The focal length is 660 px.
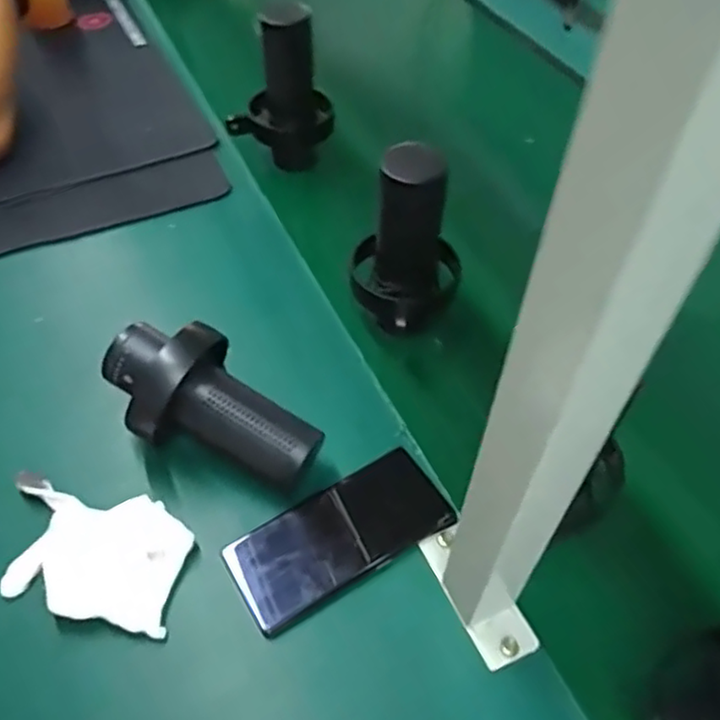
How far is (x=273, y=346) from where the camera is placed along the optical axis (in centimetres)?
61.0

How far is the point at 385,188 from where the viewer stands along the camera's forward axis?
0.522m

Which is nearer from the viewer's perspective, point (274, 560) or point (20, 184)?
point (274, 560)

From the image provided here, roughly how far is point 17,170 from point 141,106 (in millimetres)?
171

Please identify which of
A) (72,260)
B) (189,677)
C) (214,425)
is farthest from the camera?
(72,260)

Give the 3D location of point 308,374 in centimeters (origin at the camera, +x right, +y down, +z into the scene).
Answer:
(-4.6, 1.3, 59.9)

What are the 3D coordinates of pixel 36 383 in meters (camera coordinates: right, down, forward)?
(-0.282, 0.020, 0.579)

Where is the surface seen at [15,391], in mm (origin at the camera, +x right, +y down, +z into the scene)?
(-295, 27, 570)

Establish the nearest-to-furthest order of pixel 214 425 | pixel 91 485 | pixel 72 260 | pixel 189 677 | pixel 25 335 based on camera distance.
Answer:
pixel 189 677 → pixel 214 425 → pixel 91 485 → pixel 25 335 → pixel 72 260

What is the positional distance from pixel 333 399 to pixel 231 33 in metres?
0.939

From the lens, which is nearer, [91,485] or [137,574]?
[137,574]

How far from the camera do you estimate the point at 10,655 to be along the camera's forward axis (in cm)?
43.6

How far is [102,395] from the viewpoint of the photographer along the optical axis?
580 mm

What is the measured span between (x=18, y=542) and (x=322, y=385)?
26.5 centimetres

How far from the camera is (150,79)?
0.885m

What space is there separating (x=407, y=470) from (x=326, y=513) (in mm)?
71

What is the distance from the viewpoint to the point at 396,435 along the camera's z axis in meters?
0.550

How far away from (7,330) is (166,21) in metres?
0.840

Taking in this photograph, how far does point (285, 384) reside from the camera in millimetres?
596

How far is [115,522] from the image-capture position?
0.486 meters

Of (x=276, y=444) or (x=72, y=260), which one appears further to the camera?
(x=72, y=260)

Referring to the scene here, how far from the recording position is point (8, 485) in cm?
51.7

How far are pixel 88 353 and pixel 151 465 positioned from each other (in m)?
0.126
